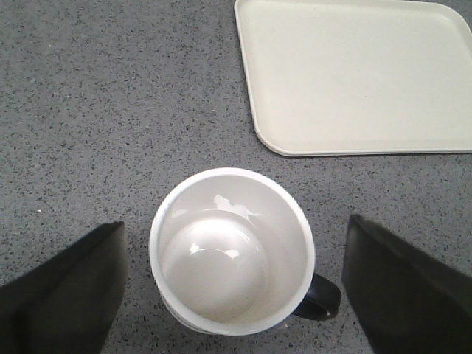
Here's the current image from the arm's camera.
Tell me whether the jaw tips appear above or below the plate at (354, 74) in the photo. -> below
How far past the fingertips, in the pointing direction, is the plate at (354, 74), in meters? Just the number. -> 0.314
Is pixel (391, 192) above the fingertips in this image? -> yes
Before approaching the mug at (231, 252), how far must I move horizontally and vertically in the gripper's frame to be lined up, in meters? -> left: 0.002 / down: 0.098
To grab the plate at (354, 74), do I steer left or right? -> right
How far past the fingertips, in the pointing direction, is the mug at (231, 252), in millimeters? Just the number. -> 149
